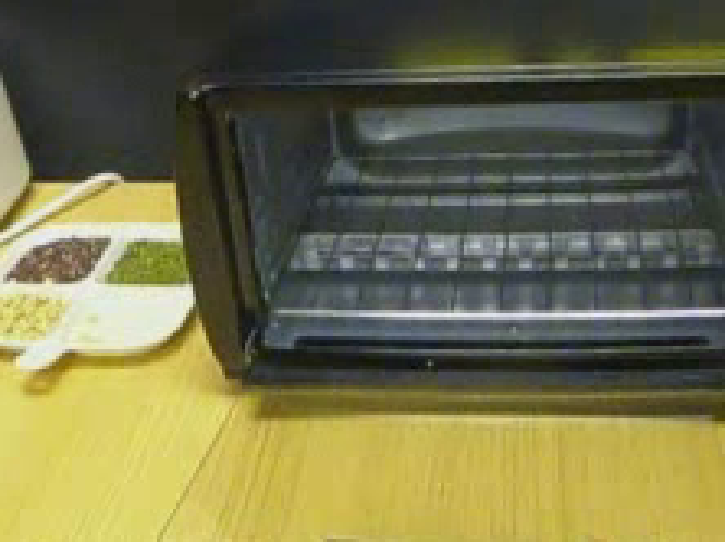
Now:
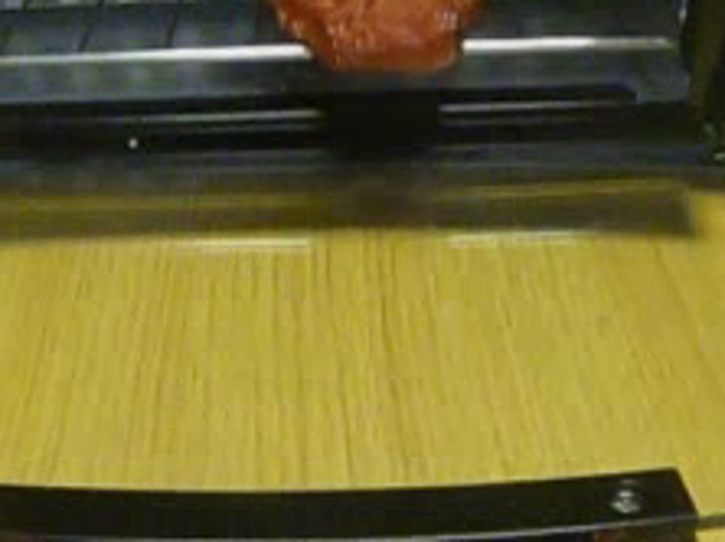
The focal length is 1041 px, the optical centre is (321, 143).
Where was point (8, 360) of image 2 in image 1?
[361, 479]
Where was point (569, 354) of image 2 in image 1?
[657, 486]
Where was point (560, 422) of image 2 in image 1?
[644, 521]
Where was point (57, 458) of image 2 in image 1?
[390, 528]
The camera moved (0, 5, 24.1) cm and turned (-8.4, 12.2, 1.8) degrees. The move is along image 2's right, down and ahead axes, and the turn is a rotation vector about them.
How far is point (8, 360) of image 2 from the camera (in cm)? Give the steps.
Match in image 1: (361, 479)
Lens distortion: too large to triangulate
Depth ≈ 25.3 cm
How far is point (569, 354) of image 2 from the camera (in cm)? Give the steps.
Match in image 1: (657, 486)
Lens distortion: too large to triangulate
Depth ≈ 24.8 cm
